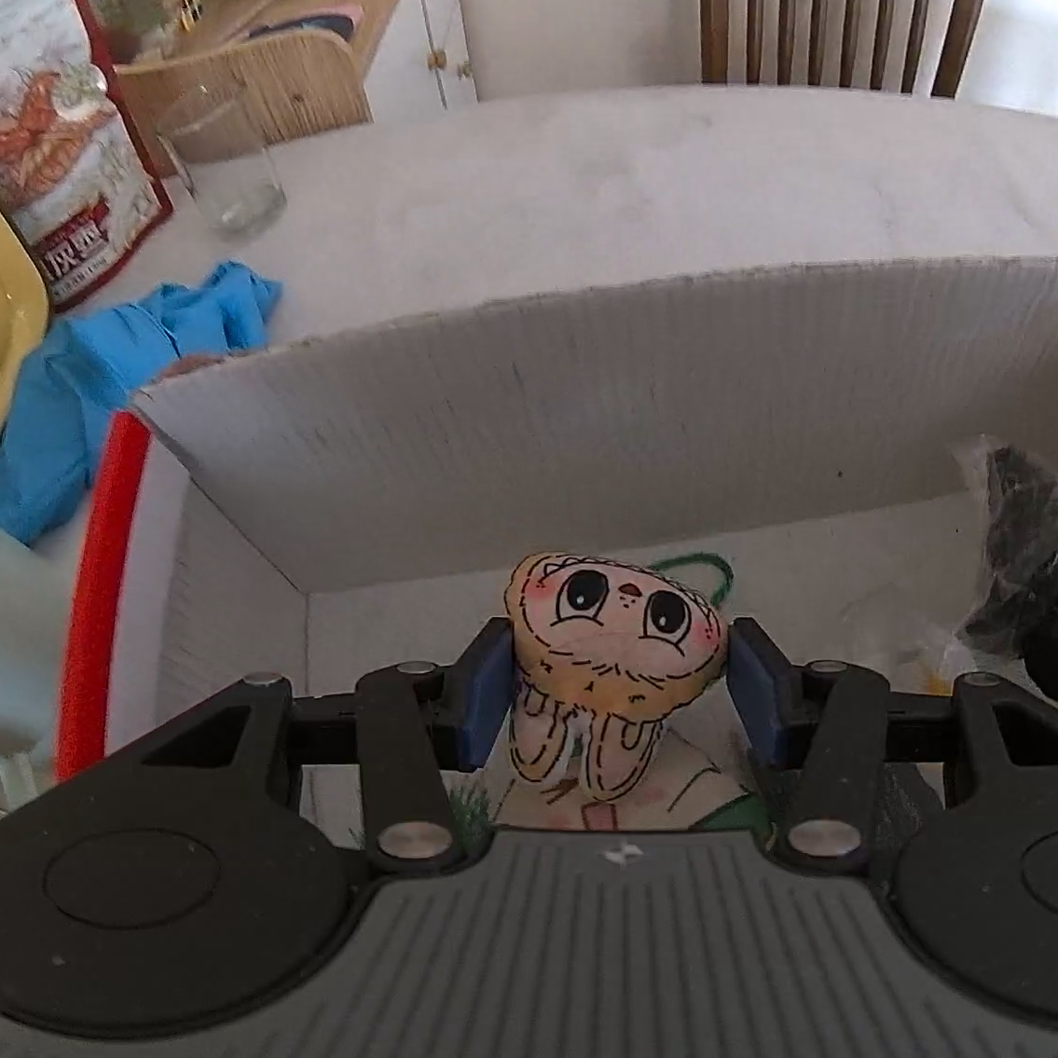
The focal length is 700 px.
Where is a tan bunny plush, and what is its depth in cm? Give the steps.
Location: (615, 643)
Edge pixels: (579, 774), (630, 566)
Span in the image = sqrt((630 - 579)**2 + (774 - 566)**2) = 214 px
Actual span ~ 4.7 cm
Depth = focal length * actual span / span in the image = 700 * 4.7 / 214 = 15.4 cm
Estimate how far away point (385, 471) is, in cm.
17.2
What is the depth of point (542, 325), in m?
0.143
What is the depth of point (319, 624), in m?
0.214
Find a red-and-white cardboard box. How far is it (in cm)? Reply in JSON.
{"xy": [320, 513], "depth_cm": 18.1}
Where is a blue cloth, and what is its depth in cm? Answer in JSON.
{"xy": [87, 365], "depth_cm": 22.2}
